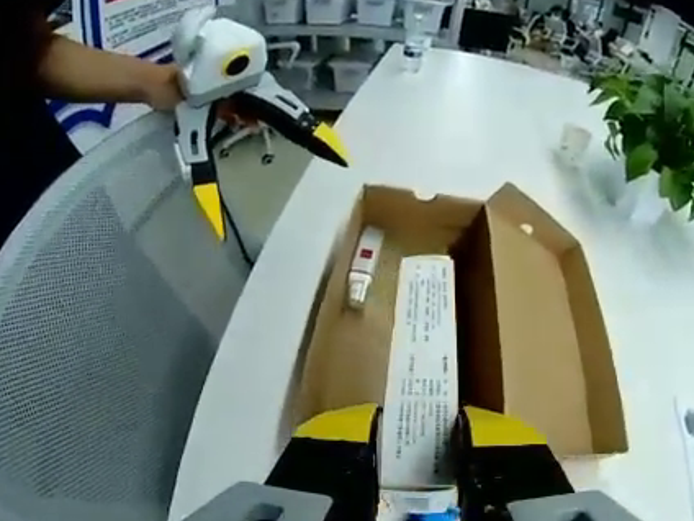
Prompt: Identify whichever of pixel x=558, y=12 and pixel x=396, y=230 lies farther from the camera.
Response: Between pixel x=558, y=12 and pixel x=396, y=230, the one lying at greater depth is pixel x=558, y=12.

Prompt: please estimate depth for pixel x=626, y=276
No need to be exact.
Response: Along the camera's viewing axis, pixel x=626, y=276 is 17 in out.

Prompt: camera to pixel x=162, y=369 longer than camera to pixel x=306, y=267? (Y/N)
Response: N

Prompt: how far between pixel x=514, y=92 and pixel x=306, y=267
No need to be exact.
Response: The 3D distance between pixel x=514, y=92 and pixel x=306, y=267 comes to 39 in.

